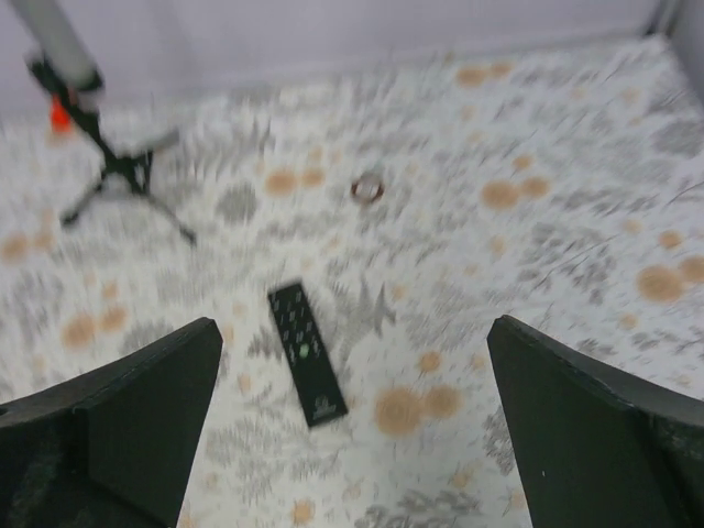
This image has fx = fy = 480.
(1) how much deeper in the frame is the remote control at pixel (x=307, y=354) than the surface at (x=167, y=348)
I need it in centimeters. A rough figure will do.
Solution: 35 cm
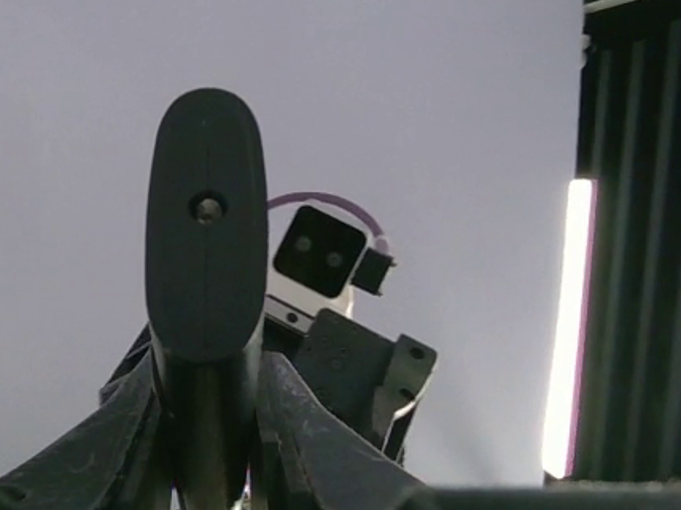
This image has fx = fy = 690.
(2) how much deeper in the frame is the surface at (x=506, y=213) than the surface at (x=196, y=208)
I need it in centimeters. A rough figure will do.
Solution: 93 cm
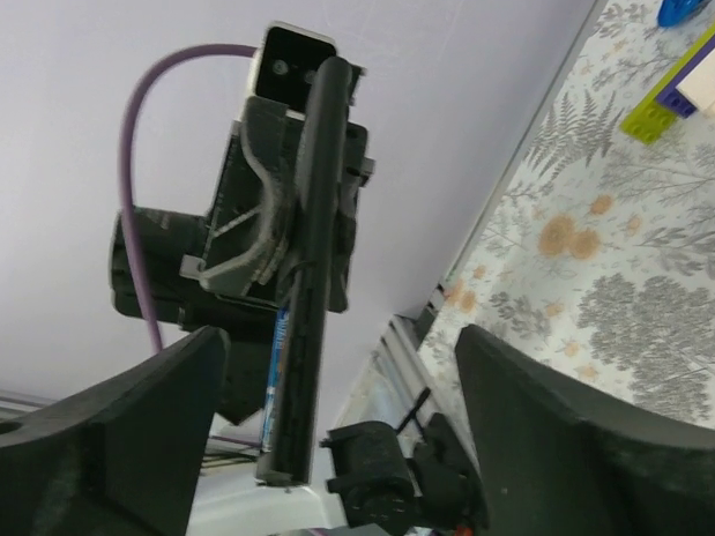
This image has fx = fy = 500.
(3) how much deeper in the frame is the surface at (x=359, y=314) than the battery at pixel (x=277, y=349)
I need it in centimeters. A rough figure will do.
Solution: 61 cm
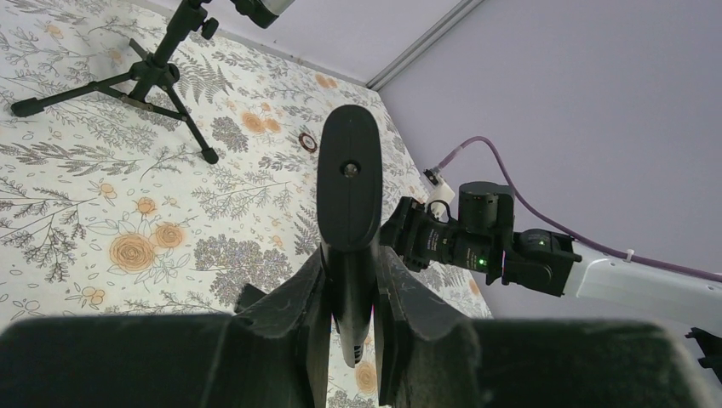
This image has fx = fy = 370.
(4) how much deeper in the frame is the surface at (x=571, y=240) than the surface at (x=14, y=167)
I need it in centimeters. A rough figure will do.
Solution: 14 cm
